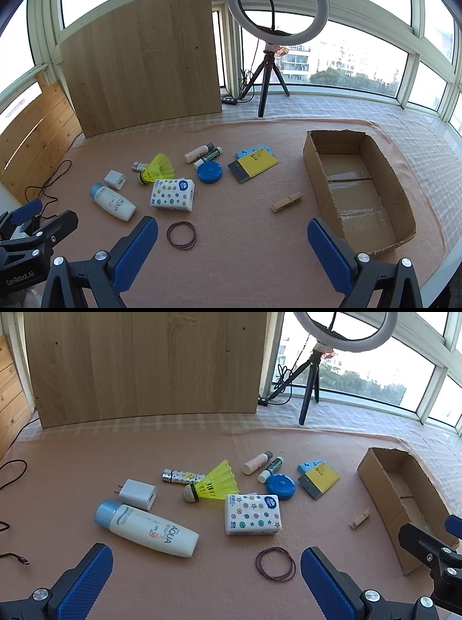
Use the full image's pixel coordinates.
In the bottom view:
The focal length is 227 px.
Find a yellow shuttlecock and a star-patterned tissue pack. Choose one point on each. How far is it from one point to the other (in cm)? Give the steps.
Yellow shuttlecock: pixel (213, 486), depth ≈ 33.0 cm
Star-patterned tissue pack: pixel (251, 514), depth ≈ 30.1 cm
Gap in the image plane ≈ 6.4 cm
Depth gap = 33.0 − 30.1 = 2.9 cm
Distance = √(gap in the image plane² + depth gap²) = √(6.4² + 2.9²) = 7.0 cm
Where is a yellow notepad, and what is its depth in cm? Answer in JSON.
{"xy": [319, 478], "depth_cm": 38.7}
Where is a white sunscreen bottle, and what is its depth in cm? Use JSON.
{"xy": [147, 528], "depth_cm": 28.2}
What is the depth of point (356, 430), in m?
0.547
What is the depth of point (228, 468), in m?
0.325
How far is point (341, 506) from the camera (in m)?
0.349
